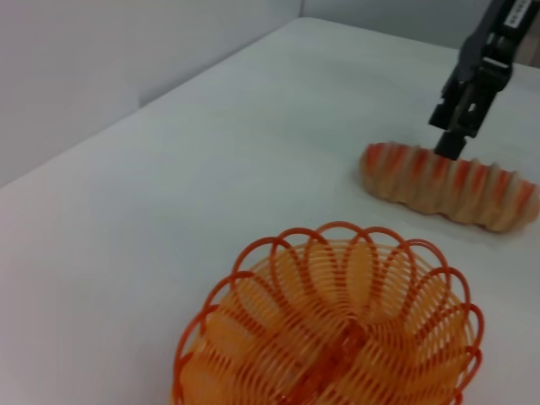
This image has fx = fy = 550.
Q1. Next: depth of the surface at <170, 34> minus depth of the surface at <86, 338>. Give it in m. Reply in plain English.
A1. The offset in depth of the surface at <170, 34> relative to the surface at <86, 338> is 0.237 m.

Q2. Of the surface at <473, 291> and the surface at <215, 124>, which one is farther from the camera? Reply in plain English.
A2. Between the surface at <215, 124> and the surface at <473, 291>, the greater distance from the camera belongs to the surface at <215, 124>.

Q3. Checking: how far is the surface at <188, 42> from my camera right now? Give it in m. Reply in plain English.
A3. The camera's distance to the surface at <188, 42> comes out to 0.590 m.

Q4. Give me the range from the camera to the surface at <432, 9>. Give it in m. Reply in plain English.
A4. The surface at <432, 9> sits 0.797 m from the camera.

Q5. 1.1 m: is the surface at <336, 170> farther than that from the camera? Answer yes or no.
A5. no

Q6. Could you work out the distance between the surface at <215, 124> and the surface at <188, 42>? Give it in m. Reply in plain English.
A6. Measured in 3D, the distance from the surface at <215, 124> to the surface at <188, 42> is 0.112 m.

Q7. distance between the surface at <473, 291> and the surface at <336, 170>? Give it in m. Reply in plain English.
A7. The distance from the surface at <473, 291> to the surface at <336, 170> is 0.162 m.

